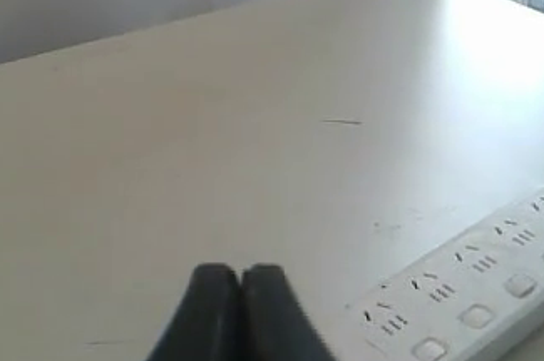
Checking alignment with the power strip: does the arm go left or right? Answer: right
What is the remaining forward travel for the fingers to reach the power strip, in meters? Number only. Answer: 0.296
